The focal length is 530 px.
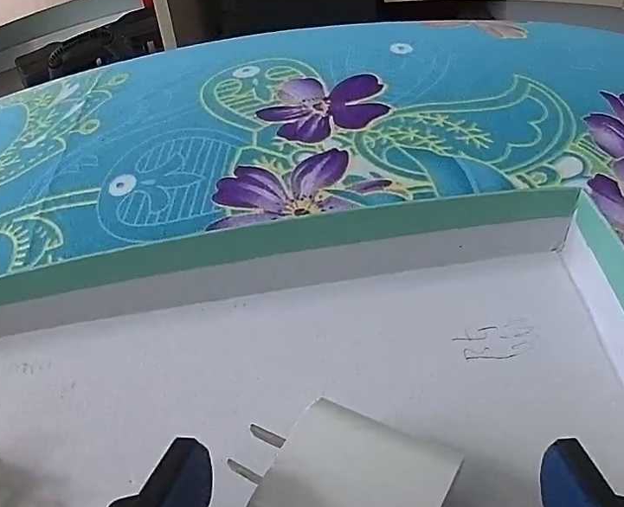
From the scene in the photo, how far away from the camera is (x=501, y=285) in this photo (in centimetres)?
18.2

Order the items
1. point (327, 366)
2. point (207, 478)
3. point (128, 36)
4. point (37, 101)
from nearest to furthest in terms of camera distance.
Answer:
1. point (207, 478)
2. point (327, 366)
3. point (37, 101)
4. point (128, 36)

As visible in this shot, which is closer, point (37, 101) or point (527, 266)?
point (527, 266)

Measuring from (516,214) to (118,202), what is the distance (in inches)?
6.93

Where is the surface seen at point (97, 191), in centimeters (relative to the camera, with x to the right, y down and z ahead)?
(-10.7, -3.2, 24.8)

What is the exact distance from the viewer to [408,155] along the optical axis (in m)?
0.24

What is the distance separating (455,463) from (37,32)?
5.711ft

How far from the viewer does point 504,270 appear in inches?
7.35

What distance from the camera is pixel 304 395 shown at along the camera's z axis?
0.16 meters

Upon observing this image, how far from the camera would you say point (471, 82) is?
0.27 meters

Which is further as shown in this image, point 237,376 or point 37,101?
point 37,101

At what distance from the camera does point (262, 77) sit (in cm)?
29.4

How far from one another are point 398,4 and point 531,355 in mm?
1302

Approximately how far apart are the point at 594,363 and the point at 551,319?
2.2cm

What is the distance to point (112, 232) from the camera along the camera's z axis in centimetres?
23.0

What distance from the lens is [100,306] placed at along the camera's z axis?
0.19 meters

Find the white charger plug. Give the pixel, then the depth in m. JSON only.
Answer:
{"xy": [354, 504], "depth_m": 0.112}

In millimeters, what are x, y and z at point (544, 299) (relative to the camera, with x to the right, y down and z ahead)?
(83, 16, 176)
